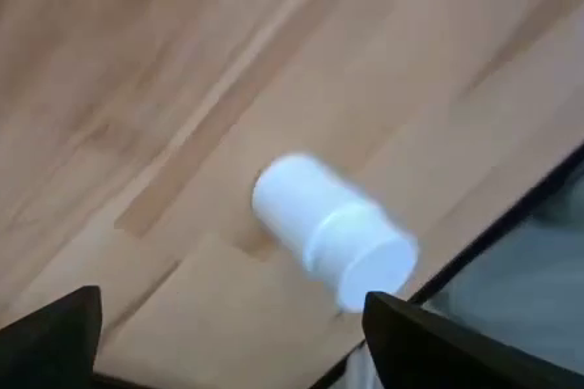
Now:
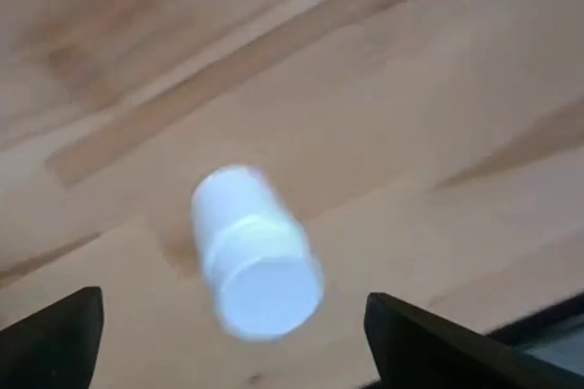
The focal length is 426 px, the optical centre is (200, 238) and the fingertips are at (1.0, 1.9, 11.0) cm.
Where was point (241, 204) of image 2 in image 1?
[315, 197]
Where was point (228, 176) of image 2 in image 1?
[280, 169]
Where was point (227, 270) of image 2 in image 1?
[338, 269]
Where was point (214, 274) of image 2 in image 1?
[318, 270]
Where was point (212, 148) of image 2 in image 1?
[256, 151]
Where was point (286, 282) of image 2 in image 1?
[390, 258]
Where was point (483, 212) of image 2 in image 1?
[499, 103]
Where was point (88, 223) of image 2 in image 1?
[167, 257]
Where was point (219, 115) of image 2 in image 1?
[254, 121]
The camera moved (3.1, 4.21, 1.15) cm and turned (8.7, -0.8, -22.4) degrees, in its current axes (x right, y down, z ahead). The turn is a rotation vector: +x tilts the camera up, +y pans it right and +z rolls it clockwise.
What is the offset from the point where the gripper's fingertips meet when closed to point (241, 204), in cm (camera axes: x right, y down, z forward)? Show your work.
In image 1: (315, 197)
Lens distortion: small
Corrected for the turn = (315, 197) rotated by (-8.7, 0.8, 22.4) degrees = (316, 309)
Disparity in y = 309 − 204 = 105 px
Pixels from centre = 309 − 238 = 71 px
Depth = (focal length × move down − pixels from centre × move ahead) / disparity = (426 × 4.21 − 71 × 1.15) / 105 = (1793.46 − 81.65) / 105 = 1711.81 / 105 = 16.3 cm
Right of the camera = (x − centre x) × depth / focal length = (241 − 200) × 16.3 / 426 = 1.6 cm
Down from the camera = (y − centre y) × depth / focal length = (204 − 238) × 16.3 / 426 = -1.3 cm
From the fingertips = (right, down, depth) − fingertips = (1.6, -1.3, 16.3) − (1.0, 1.9, 11.0) = (0.6, -3.2, 5.3) cm
If I closed now, would that point be between the fingertips? no
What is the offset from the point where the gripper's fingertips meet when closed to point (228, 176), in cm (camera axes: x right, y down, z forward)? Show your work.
In image 1: (280, 169)
Lens distortion: small
Corrected for the turn = (280, 169) rotated by (-8.7, 0.8, 22.4) degrees = (293, 269)
Disparity in y = 269 − 176 = 93 px
Pixels from centre = 269 − 238 = 31 px
Depth = (focal length × move down − pixels from centre × move ahead) / disparity = (426 × 4.21 − 31 × 1.15) / 93 = (1793.46 − 35.65) / 93 = 1757.81 / 93 = 18.9 cm
Right of the camera = (x − centre x) × depth / focal length = (228 − 200) × 18.9 / 426 = 1.2 cm
Down from the camera = (y − centre y) × depth / focal length = (176 − 238) × 18.9 / 426 = -2.8 cm
From the fingertips = (right, down, depth) − fingertips = (1.2, -2.8, 18.9) − (1.0, 1.9, 11.0) = (0.2, -4.7, 7.9) cm
If I closed now, would that point be between the fingertips? no
